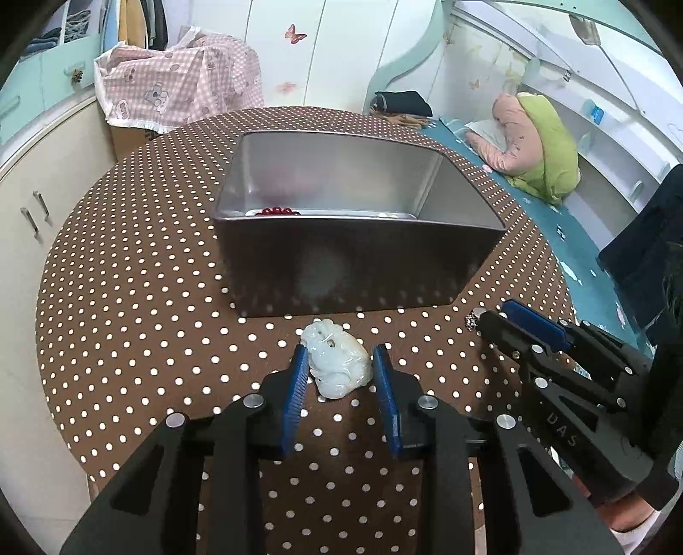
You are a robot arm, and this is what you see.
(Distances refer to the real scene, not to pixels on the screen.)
The spot at (167,374) and the spot at (235,397) sit about 41 millimetres from each other.
The real-world distance between the spot at (214,155) and the spot at (202,289) is approximately 192 millimetres.
Between the spot at (458,284) and the spot at (200,237), the distance is 180 millimetres.
